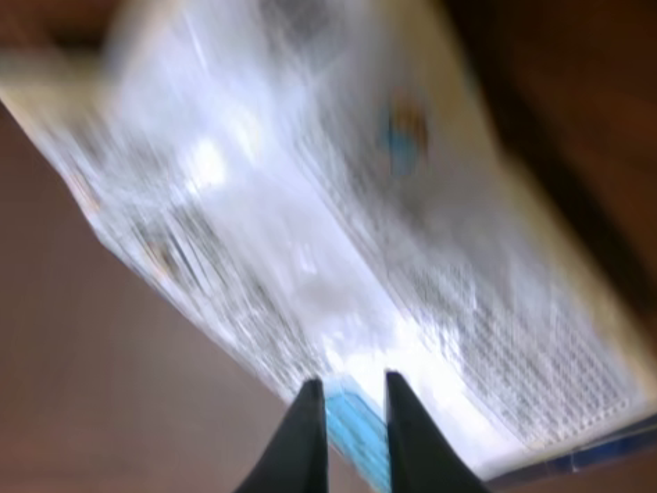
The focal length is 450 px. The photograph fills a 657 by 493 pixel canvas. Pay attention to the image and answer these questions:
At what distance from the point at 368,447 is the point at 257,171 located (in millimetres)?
134

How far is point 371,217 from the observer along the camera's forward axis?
0.168 m

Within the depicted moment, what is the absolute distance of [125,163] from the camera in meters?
0.168

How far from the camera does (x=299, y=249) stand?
17.4 centimetres

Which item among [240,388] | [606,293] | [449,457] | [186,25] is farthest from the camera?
[240,388]

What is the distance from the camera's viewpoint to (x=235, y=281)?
0.181m

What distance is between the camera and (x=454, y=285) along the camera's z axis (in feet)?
0.575

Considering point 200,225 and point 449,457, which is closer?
point 449,457

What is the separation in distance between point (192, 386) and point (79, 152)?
4.26 inches

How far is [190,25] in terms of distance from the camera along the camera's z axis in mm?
149

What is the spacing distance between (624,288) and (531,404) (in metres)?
0.063

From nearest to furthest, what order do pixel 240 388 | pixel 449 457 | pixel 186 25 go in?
pixel 449 457
pixel 186 25
pixel 240 388

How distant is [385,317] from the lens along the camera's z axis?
182 millimetres

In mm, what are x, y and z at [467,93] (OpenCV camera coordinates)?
(47, -52, 151)

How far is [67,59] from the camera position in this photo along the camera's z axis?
15.7 centimetres

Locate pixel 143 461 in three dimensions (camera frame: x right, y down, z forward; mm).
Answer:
(-90, 105, 221)

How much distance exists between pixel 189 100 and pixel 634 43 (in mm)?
149

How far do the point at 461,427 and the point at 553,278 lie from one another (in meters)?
0.078

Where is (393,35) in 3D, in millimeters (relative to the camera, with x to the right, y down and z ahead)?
(21, -69, 146)

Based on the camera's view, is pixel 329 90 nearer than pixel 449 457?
No

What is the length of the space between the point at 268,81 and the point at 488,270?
106 mm

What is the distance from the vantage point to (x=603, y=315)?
6.92 inches

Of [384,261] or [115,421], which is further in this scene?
[115,421]
